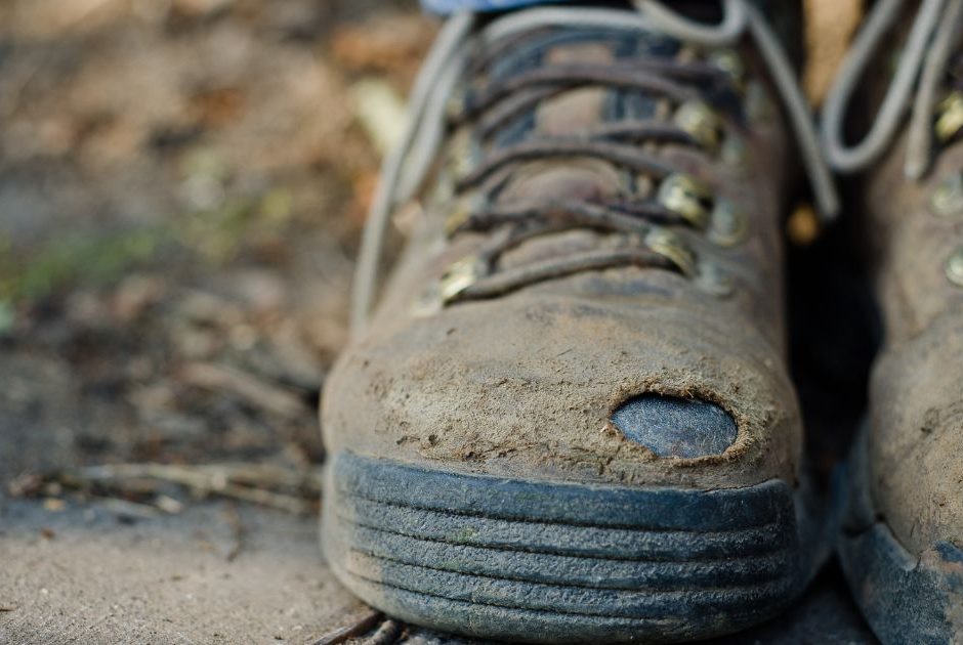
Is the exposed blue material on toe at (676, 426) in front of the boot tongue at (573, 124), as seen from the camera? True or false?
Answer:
True
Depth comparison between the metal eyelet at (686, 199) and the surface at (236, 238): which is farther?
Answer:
surface at (236, 238)
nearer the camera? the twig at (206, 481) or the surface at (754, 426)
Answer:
surface at (754, 426)
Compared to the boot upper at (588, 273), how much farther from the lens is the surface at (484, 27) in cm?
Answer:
8.6
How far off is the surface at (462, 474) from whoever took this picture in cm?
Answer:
35.2
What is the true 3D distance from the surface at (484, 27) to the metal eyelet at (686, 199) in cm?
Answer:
9.9
